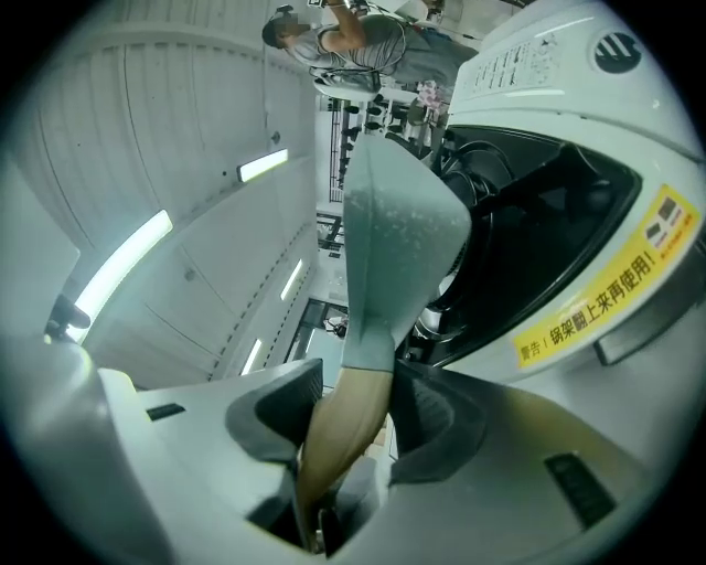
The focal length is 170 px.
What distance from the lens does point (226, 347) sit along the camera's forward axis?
2.222 m

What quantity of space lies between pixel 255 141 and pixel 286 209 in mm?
1521

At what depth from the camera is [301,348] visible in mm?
3927

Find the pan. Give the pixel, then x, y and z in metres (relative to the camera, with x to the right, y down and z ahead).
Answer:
[397, 221], at (0.018, -0.023, 0.063)

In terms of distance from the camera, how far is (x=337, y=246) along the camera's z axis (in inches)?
177.99

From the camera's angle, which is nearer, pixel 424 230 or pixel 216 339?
pixel 424 230

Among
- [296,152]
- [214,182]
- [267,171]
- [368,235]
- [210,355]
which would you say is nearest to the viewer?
[368,235]

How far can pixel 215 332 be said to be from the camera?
196.7 cm

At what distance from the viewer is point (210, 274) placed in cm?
175.5

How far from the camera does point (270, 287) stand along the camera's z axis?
3144mm

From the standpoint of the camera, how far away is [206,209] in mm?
1348

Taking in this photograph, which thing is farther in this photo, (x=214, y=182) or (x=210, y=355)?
(x=210, y=355)

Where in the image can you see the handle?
[348, 418]

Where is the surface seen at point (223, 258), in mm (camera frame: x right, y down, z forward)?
(-1783, -288, 1939)

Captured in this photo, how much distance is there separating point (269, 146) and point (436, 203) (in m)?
3.257

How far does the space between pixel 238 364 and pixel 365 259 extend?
3.478 meters

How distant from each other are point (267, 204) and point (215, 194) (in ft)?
3.606

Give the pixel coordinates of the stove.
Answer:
(574, 149)

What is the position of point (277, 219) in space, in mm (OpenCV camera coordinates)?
(-1512, -1210, 3045)

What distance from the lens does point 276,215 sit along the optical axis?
2.976 m
